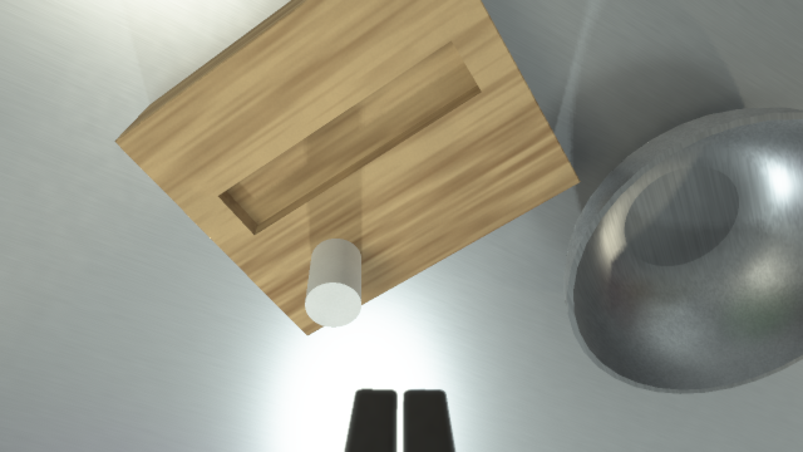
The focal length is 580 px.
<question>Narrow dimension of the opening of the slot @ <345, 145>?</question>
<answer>About 2.4 cm</answer>
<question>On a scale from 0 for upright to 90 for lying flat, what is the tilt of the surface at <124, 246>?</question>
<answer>About 90 deg</answer>
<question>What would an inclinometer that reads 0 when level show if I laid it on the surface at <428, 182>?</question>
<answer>About 0 deg</answer>
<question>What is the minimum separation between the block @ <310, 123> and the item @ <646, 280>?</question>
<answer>About 1.2 cm</answer>
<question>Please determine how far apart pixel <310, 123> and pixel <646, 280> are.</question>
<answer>About 21.6 cm</answer>
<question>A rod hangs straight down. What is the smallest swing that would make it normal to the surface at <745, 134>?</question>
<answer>About 42 deg</answer>
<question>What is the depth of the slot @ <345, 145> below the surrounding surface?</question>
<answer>About 0.9 cm</answer>
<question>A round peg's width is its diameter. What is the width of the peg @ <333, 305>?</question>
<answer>About 2.3 cm</answer>
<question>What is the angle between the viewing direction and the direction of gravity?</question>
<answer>About 30 deg</answer>
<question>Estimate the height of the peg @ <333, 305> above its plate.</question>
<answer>About 3.4 cm</answer>
